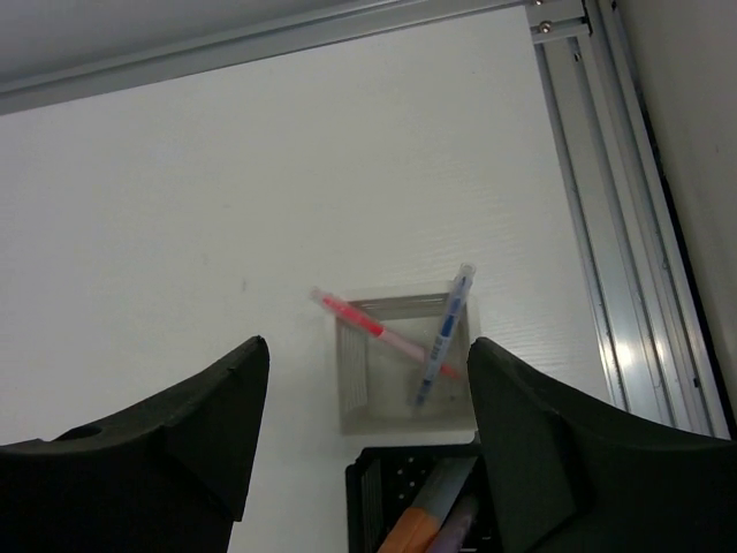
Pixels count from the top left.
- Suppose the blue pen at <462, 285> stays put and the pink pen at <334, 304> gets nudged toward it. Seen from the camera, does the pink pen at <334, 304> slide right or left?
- Right.
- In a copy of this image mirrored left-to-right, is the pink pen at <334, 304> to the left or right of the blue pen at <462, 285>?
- Right.
